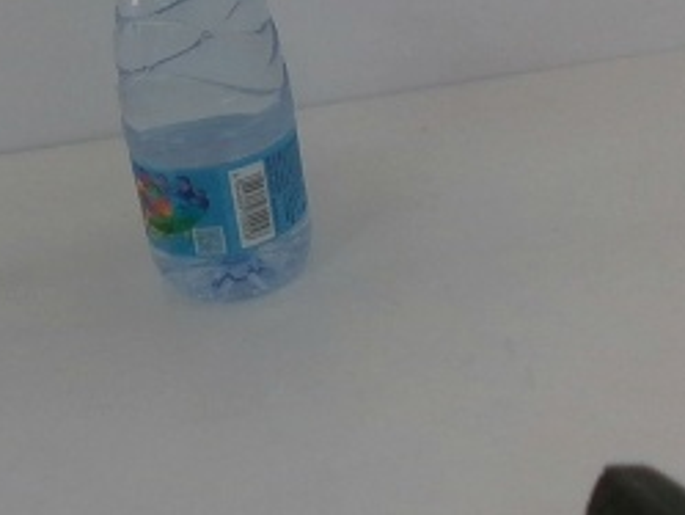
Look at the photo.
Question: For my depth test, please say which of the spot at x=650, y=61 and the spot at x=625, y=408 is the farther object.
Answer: The spot at x=650, y=61

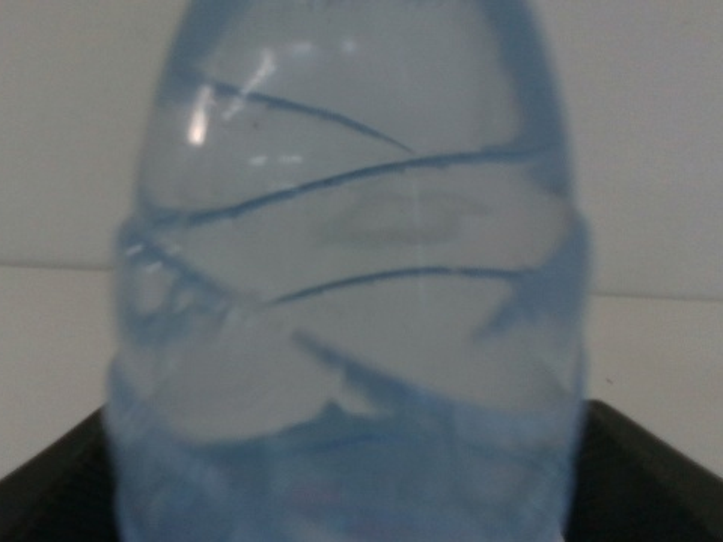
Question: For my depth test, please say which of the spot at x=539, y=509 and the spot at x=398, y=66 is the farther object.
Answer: The spot at x=398, y=66

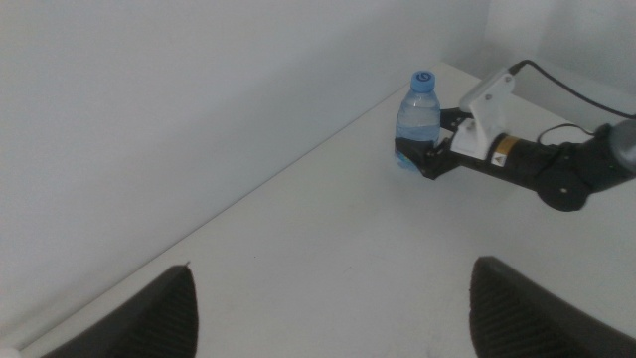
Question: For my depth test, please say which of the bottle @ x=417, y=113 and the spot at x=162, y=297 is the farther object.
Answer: The bottle @ x=417, y=113

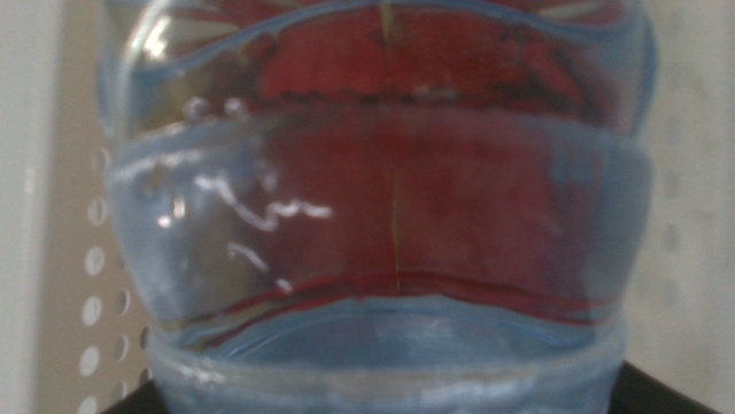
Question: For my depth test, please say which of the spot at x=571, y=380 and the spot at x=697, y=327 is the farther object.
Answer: The spot at x=697, y=327

